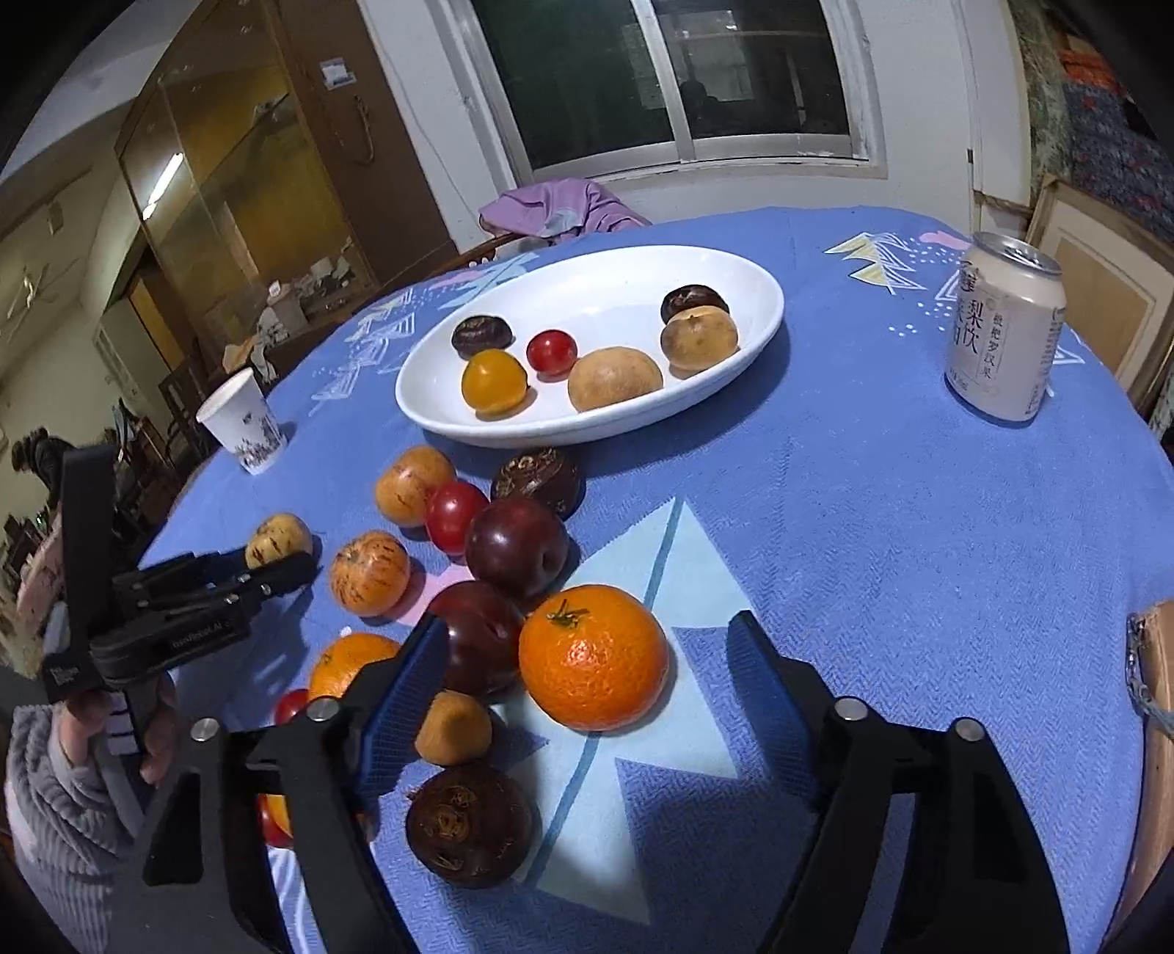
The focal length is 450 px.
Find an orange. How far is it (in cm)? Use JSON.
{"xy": [593, 654], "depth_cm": 11.7}
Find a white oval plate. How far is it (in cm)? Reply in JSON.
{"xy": [605, 296], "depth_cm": 34.9}
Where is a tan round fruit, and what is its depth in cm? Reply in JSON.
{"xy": [405, 488], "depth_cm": 19.8}
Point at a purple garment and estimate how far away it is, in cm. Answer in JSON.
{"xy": [560, 210], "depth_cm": 93.1}
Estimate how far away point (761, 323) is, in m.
0.222
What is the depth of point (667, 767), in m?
0.121
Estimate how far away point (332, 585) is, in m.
0.181
